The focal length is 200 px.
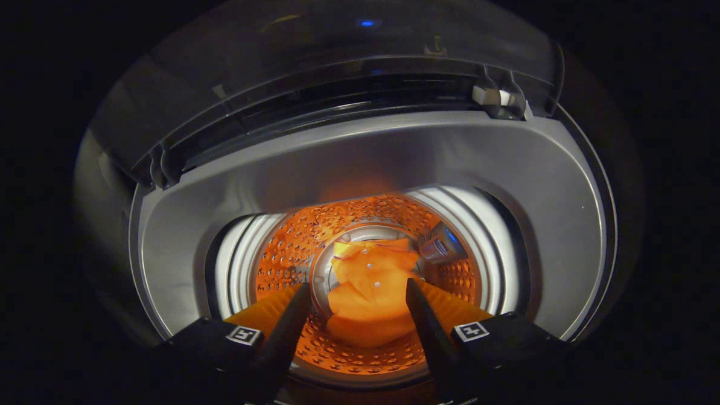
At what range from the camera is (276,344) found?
0.06 m

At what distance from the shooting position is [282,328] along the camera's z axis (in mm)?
78

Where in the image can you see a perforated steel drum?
(280,255)

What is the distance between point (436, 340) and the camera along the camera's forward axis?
0.212 ft

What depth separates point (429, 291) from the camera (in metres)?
0.12

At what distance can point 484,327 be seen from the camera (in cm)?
5.9

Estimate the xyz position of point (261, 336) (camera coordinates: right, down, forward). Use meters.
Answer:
(-0.046, 0.071, 0.062)

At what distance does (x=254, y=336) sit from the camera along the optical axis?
5.9 cm

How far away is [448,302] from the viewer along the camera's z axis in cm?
10.2

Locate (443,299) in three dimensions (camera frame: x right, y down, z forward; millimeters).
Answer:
(55, 73, 107)

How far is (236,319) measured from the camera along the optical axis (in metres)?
0.07
